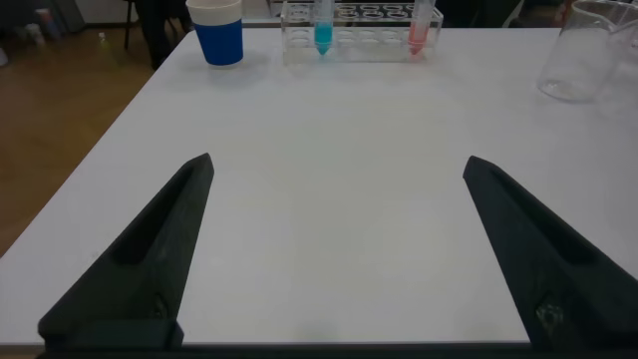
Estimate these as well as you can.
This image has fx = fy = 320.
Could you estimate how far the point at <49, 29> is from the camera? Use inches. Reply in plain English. Estimated at 96.6 inches.
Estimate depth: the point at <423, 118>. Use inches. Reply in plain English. Roughly 15.6 inches.
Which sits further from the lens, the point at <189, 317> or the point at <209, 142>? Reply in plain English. The point at <209, 142> is the farther one.
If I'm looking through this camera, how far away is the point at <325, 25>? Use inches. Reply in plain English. Somewhere near 18.7 inches.
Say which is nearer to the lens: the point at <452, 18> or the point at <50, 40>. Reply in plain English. The closer one is the point at <452, 18>.
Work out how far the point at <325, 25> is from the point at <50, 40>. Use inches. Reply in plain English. Best guess: 119.7 inches.
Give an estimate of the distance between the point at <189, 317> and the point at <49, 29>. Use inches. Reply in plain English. Just about 126.4 inches.
